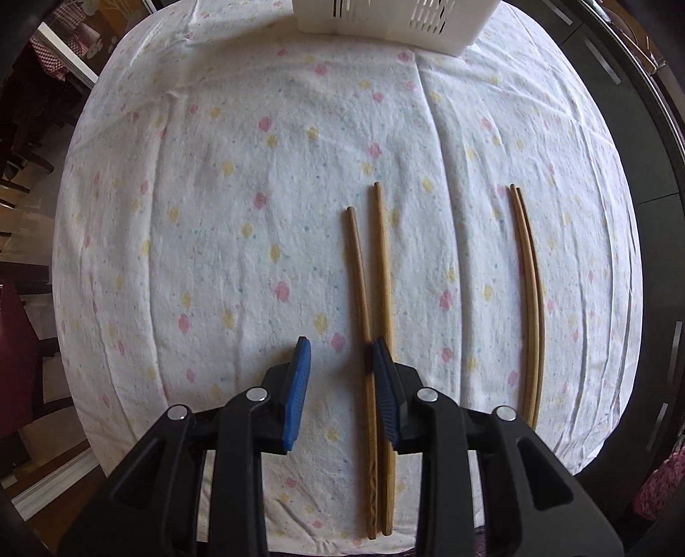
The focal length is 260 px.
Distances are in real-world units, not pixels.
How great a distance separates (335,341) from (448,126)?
145mm

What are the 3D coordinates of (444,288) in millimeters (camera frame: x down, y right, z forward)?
(4, 56, 133)

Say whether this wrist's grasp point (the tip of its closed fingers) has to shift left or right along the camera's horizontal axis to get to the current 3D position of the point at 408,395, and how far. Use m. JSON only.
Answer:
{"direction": "right", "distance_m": 0.023}

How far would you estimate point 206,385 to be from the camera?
0.126 metres

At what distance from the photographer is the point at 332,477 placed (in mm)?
129

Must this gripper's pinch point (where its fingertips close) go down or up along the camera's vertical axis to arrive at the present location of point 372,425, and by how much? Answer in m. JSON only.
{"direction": "down", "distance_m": 0.045}

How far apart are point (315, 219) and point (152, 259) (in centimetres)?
10.0

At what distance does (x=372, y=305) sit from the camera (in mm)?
131

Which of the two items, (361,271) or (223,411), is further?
(361,271)

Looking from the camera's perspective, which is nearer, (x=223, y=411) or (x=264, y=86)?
(x=223, y=411)

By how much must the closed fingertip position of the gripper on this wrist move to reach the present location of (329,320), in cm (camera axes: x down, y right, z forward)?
(-1.5, -0.5, 0.0)

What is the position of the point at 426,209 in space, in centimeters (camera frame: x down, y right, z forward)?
(-3.8, 4.7, 13.3)

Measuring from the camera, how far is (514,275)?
0.443 feet

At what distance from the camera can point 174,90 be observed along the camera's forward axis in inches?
5.05

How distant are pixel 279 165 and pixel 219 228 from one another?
47 mm

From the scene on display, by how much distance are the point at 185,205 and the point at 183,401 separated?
4.52 inches

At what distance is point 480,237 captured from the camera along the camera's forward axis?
0.438 feet

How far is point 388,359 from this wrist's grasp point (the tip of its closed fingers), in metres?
0.035

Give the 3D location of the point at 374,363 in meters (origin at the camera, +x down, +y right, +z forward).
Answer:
(0.037, 0.016, 0.112)

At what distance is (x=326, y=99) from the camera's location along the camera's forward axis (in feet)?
0.433

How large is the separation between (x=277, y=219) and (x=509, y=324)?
0.147 meters

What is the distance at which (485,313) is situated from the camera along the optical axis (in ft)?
0.437

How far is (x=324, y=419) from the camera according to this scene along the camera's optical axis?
0.129 metres

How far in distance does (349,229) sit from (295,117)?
3.00 inches
